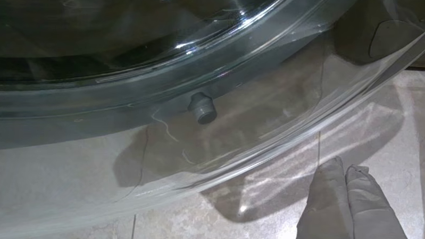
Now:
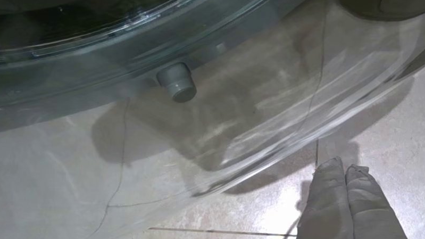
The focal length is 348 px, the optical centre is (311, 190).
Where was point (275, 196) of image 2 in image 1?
[279, 224]
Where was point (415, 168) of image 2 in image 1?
[409, 197]
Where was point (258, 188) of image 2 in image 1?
[263, 216]
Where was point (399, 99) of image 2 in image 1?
[391, 135]
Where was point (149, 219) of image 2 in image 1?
out of view
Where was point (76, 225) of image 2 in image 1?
out of view
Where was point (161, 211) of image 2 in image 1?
out of view
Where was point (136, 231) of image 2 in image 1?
out of view
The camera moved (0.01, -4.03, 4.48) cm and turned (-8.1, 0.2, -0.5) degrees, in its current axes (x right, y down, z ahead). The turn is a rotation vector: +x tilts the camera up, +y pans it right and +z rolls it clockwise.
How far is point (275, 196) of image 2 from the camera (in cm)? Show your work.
In image 1: (279, 224)
Lens distortion: small
With the camera's turn undone = (279, 224) rotated by (8.1, -0.2, 0.5) degrees = (278, 174)
Shift in y = 174 - 196 = -22 px
Pixels from centre = 174 - 190 = -16 px
Depth = (focal length · move down - pixels from centre · move ahead) / shift = (348 · (-4.03) - (-16) · 4.48) / (-22) = (-1402.44 - (-71.68)) / (-22) = -1330.76 / (-22) = 60.5 cm
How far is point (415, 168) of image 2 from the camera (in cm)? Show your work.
In image 1: (409, 197)
Lens distortion: small
With the camera's turn undone = (409, 197) rotated by (8.1, -0.2, 0.5) degrees = (409, 148)
Shift in y = 148 - 168 = -20 px
Pixels from centre = 148 - 190 = -42 px
Depth = (focal length · move down - pixels from centre · move ahead) / shift = (348 · (-4.03) - (-42) · 4.48) / (-20) = (-1402.44 - (-188.16)) / (-20) = -1214.28 / (-20) = 60.7 cm
